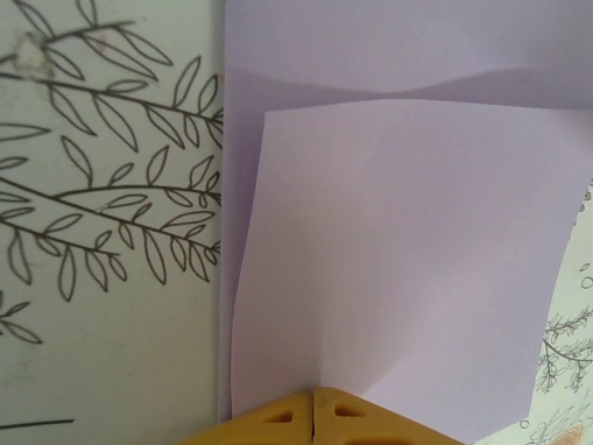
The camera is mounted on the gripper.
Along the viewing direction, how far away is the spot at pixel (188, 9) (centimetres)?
5.3 centimetres

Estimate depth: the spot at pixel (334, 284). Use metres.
0.081 metres

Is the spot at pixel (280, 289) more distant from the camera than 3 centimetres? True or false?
true

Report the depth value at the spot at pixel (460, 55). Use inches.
3.0 inches

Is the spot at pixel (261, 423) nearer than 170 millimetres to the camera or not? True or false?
true

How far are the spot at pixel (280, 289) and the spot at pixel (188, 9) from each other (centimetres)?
4.3 centimetres

